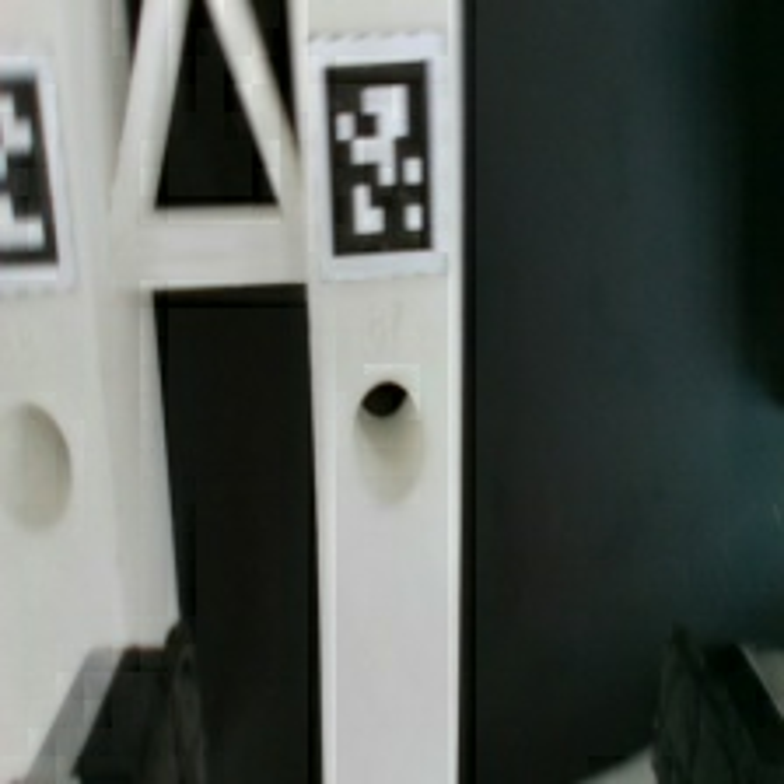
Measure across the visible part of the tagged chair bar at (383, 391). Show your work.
Actual size ≈ 2.9 cm
Edge pixels: (320, 391), (460, 391)
Size in the image = 460 - 320 = 140 px
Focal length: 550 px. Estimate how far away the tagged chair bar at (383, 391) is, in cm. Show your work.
Distance from the camera = focal length * actual size / size in the image = 550 * 2.9 / 140 = 11.4 cm
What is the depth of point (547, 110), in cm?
13.5
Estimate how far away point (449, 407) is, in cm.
11.5
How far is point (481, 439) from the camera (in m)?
0.148
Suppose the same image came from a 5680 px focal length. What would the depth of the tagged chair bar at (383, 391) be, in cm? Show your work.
Distance from the camera = focal length * actual size / size in the image = 5680 * 2.9 / 140 = 117.7 cm
